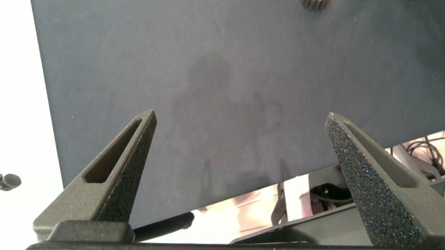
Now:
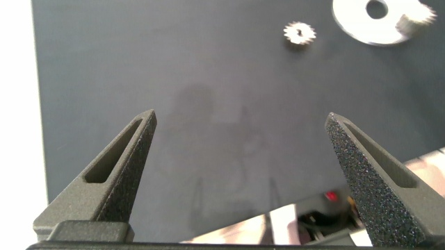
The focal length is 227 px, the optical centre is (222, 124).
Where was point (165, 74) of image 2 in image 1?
[171, 39]
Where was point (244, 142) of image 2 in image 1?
[256, 111]
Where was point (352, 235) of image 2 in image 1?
hidden
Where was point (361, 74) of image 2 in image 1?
[390, 33]
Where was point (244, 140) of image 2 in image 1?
[256, 109]
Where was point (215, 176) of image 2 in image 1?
[225, 146]
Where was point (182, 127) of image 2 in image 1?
[190, 96]
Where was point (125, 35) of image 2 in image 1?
out of view
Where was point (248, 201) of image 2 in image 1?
[260, 171]
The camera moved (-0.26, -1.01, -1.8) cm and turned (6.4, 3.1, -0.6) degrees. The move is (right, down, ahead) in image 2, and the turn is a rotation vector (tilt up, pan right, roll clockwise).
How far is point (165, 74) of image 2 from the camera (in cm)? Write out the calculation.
Match in image 1: (171, 39)
Lens distortion: small
Corrected for the turn = (171, 39) rotated by (-6.4, -3.1, 0.6) degrees = (161, 65)
Disparity in y = 65 - 74 = -9 px, too small to triangulate
Estimated depth: about 38.7 cm
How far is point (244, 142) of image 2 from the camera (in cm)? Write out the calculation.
Match in image 1: (256, 111)
Lens distortion: small
Corrected for the turn = (256, 111) rotated by (-6.4, -3.1, 0.6) degrees = (244, 137)
Disparity in y = 137 - 142 = -5 px, too small to triangulate
Estimated depth: about 35.3 cm
